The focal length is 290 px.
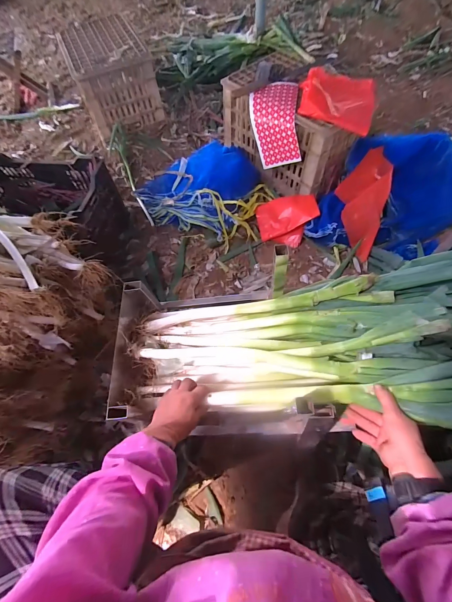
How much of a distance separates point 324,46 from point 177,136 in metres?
1.177

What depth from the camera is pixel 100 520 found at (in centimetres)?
30.6

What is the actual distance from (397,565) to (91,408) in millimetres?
752

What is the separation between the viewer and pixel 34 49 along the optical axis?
5.953ft

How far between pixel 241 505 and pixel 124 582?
50.8 cm

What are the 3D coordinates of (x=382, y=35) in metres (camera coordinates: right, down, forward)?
(0.953, -1.613, 1.739)

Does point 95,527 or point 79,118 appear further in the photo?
point 79,118

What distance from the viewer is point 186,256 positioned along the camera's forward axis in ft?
3.487

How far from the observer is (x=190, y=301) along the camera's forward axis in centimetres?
79.4

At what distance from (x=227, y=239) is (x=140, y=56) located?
87.2 cm

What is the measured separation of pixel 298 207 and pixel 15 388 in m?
0.980

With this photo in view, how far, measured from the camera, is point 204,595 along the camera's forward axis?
23.6 centimetres

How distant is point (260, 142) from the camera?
40.38 inches

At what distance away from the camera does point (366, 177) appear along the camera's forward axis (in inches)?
37.98

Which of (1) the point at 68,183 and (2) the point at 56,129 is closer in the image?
(1) the point at 68,183

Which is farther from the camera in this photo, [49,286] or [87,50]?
[87,50]

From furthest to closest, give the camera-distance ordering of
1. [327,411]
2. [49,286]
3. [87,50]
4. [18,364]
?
[87,50], [49,286], [18,364], [327,411]

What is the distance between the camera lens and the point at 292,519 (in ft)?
2.024

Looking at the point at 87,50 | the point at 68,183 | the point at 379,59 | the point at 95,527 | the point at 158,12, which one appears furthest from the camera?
the point at 158,12

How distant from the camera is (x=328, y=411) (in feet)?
1.525

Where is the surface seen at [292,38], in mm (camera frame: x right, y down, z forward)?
(372, -1461, 1593)

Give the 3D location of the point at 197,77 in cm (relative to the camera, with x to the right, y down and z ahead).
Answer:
(-14.7, -117.6, 150.5)

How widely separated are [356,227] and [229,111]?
66.8 centimetres
